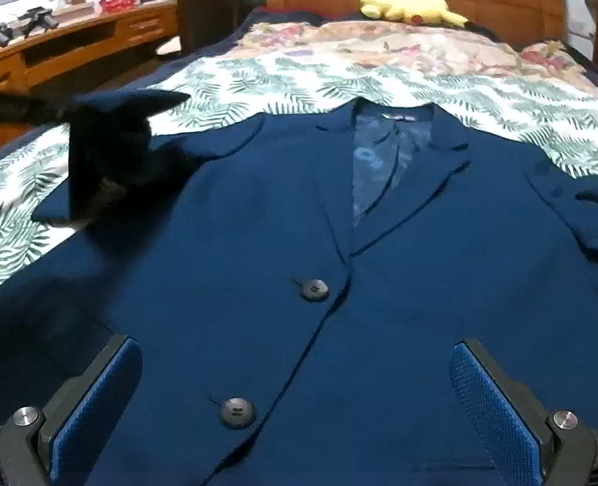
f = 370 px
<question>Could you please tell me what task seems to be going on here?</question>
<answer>A jacket laid on a bed seems to be being folded.</answer>
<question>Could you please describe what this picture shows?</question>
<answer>A navy blue blazer with two dark buttons is laid out on a bed with a leaf-print cover, with gripper fingers in the foreground, a wooden desk at the left and a yellow plush toy at the back.</answer>
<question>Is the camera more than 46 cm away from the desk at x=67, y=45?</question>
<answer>yes</answer>
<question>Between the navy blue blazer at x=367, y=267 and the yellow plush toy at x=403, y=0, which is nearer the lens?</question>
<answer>That would be the navy blue blazer.</answer>
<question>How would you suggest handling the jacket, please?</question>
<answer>Grip the fabric gently, avoiding the buttons.</answer>
